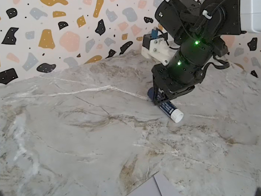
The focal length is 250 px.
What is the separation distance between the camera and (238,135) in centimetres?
54.5

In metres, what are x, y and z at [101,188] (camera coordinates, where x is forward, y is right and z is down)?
(0.421, -0.047, 0.134)

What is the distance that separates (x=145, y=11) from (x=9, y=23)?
1.260ft

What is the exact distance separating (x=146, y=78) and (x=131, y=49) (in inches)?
6.47

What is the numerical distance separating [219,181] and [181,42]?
0.239 m

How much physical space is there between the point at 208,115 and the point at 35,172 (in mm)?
378

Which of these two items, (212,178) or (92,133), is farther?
(92,133)

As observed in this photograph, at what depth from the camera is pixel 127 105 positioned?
57.2 centimetres

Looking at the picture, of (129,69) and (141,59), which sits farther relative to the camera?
(141,59)

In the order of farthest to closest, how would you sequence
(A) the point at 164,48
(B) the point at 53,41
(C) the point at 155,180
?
(B) the point at 53,41 > (A) the point at 164,48 > (C) the point at 155,180

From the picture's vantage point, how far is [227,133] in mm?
543

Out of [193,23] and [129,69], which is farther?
[129,69]

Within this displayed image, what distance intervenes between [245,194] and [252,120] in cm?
19.5

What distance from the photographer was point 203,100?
61.5 cm

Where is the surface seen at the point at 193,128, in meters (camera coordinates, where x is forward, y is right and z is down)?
(0.544, 0.136, 0.058)

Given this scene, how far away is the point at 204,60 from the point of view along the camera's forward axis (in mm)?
431

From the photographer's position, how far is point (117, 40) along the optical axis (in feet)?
2.416

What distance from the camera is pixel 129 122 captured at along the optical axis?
53.4 centimetres

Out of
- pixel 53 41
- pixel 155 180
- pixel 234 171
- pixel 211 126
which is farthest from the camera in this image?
pixel 53 41

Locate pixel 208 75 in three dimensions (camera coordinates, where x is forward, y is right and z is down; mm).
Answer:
(703, 223, -62)

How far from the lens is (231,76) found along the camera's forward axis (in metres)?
0.714

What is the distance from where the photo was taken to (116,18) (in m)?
0.688

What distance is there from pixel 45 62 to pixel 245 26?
48.3 centimetres
